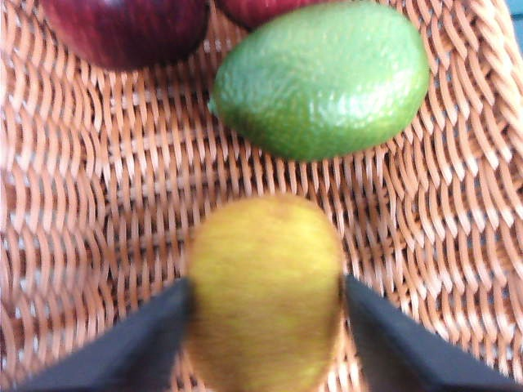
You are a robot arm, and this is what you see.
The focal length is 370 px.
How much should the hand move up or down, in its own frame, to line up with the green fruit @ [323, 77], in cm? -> 6.4 centimeters up
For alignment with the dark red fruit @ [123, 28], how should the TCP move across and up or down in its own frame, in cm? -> 5.2 centimeters to the left and 8.1 centimeters up
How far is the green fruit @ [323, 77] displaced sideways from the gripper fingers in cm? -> 1.8 centimeters to the right
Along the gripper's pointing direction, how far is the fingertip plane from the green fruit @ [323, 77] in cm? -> 2.8 centimeters
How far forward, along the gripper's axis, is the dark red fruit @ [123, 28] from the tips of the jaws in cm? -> 4.1 centimeters
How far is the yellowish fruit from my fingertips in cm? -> 0.7 centimeters
